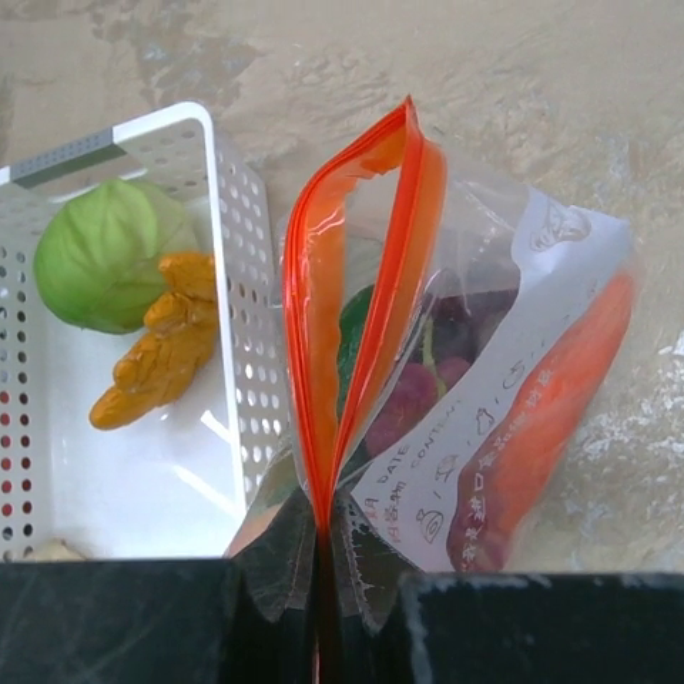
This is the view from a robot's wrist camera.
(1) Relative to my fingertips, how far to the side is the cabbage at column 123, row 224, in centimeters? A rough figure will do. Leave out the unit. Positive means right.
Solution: -11
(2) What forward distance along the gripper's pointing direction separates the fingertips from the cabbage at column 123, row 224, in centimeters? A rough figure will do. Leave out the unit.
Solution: 22
